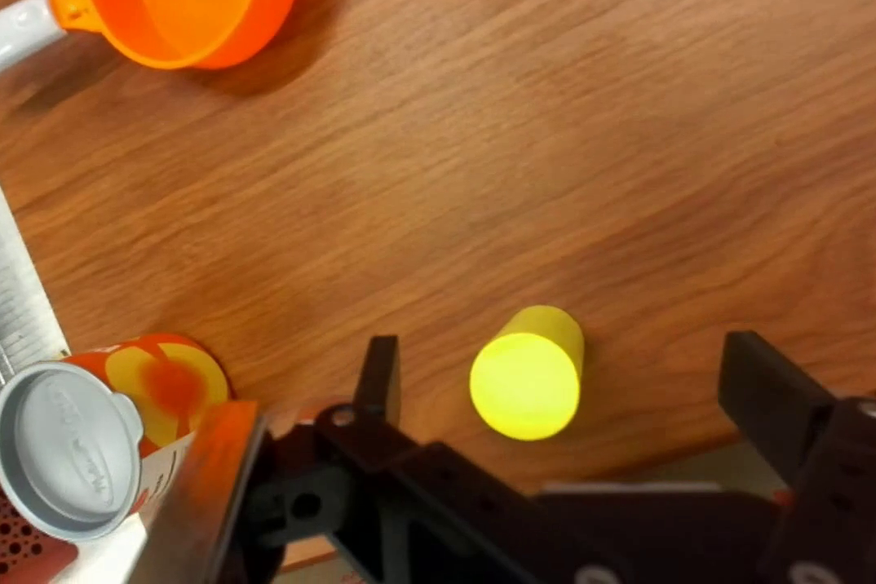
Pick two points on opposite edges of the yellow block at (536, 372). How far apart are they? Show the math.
True span ≈ 3.1 cm
Endpoints: (472, 366), (579, 377)
Span in pixels = sqrt((579 - 472)^2 + (377 - 366)^2) = 108 px
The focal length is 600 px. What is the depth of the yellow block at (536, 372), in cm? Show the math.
Distance = focal length * true span / span in pixels = 600 * 3.1 / 108 = 17.2 cm
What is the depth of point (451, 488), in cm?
8.8
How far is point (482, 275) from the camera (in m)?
0.227
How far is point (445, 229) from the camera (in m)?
0.228
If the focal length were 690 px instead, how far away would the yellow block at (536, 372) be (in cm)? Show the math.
Distance = focal length * true span / span in pixels = 690 * 3.1 / 108 = 19.8 cm
